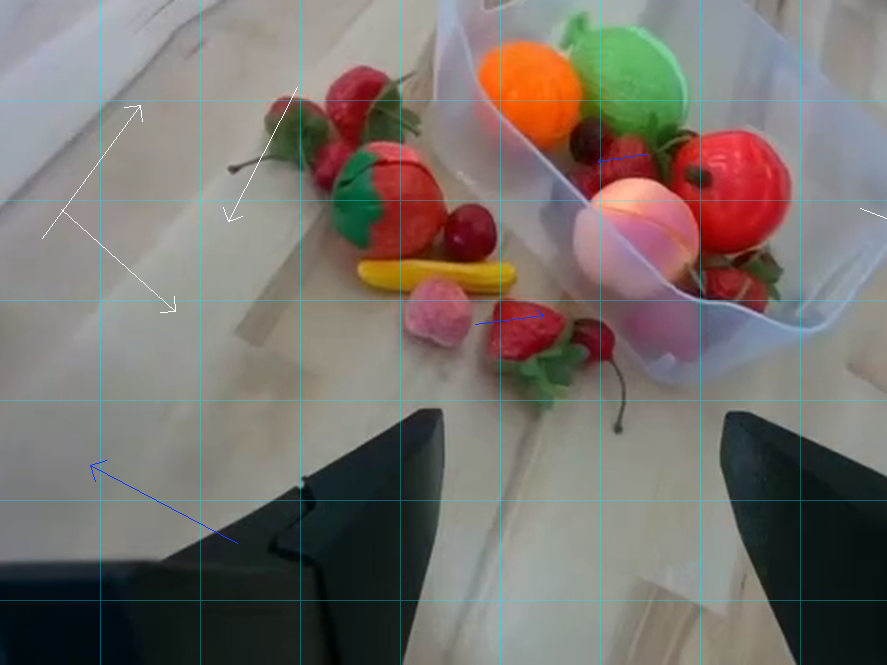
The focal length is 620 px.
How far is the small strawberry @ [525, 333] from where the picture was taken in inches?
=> 9.4 inches
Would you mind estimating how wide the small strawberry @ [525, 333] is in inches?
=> 1.1 inches
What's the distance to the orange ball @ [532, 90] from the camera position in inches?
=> 11.0 inches
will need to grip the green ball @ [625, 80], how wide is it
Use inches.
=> 2.3 inches
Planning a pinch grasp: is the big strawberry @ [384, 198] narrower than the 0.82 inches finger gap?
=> No
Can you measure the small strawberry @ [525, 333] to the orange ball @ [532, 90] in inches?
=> 4.7 inches
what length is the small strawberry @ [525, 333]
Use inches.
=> 1.7 inches
